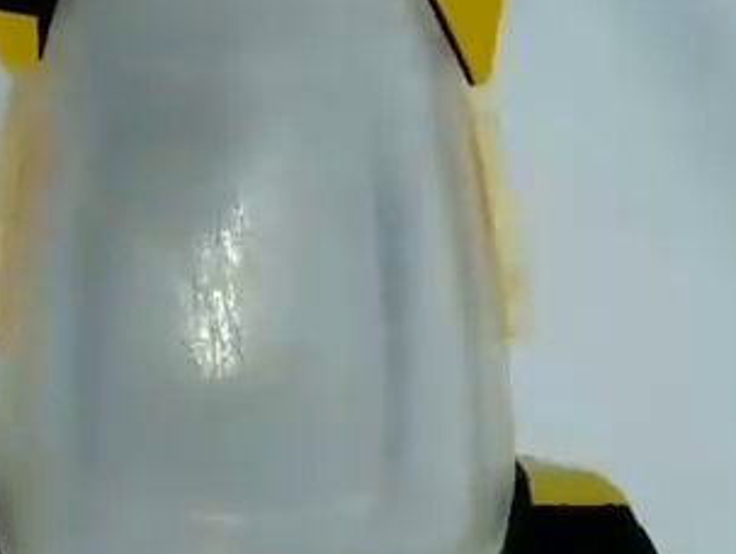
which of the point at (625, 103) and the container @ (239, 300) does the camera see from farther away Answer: The point at (625, 103), I'd say.
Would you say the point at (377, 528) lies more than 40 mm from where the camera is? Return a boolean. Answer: True
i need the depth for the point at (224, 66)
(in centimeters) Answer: 12.0 cm from the camera.
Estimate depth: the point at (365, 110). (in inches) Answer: The depth is 4.8 in.
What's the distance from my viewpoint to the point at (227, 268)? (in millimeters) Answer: 108 mm or so.
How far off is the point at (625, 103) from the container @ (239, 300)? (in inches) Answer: Straight line: 10.0 in.
